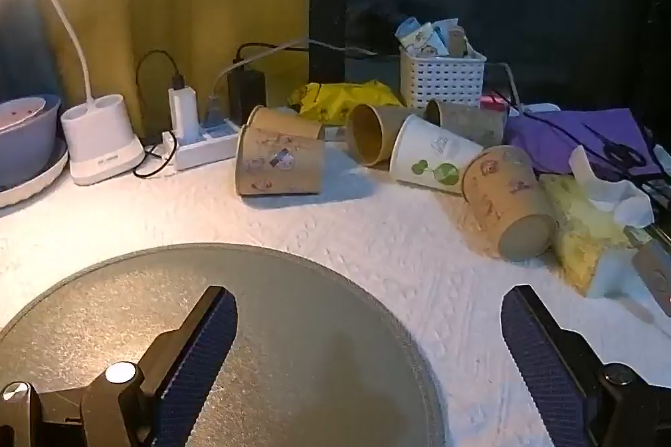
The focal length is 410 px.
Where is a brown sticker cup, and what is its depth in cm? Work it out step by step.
Location: (272, 162)
Edge pixels: (235, 160), (322, 166)
Span in the image = sqrt((322 - 235)**2 + (166 - 160)**2) = 87 px
True span ~ 8.2 cm
Distance = focal length * true span / span in the image = 410 * 8.2 / 87 = 38.6 cm
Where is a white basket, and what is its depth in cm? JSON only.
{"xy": [446, 78], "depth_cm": 48.9}
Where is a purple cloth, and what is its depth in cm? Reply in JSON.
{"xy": [545, 135], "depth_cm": 46.8}
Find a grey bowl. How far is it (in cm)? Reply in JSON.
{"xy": [17, 147], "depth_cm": 33.4}
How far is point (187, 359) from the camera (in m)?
0.077
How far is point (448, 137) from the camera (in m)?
0.396
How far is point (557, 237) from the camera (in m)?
0.305
